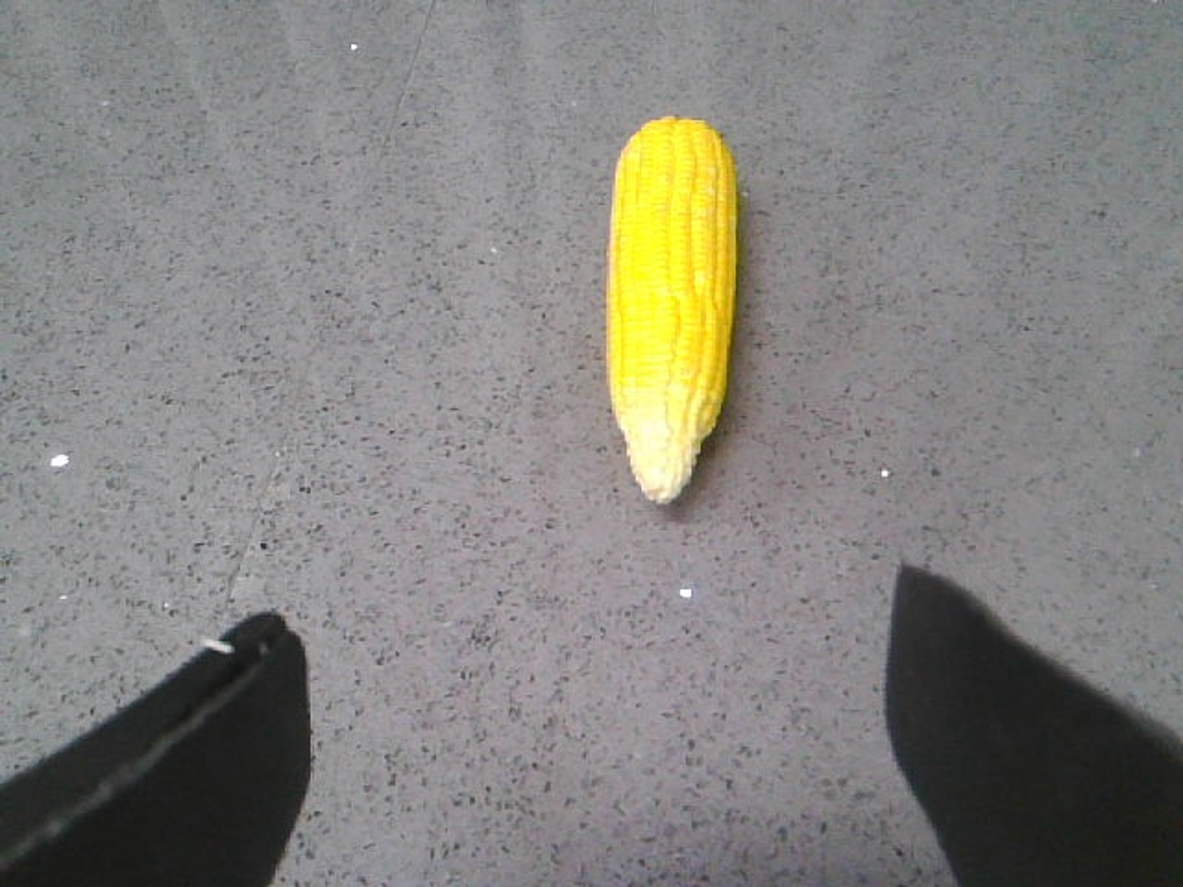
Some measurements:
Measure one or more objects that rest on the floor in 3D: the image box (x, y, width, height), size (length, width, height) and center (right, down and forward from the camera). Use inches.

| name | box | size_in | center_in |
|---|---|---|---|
| yellow corn cob | [606, 118, 132, 385] | [6.6, 1.8, 1.8] | [1.1, -2.0, 13.5] |

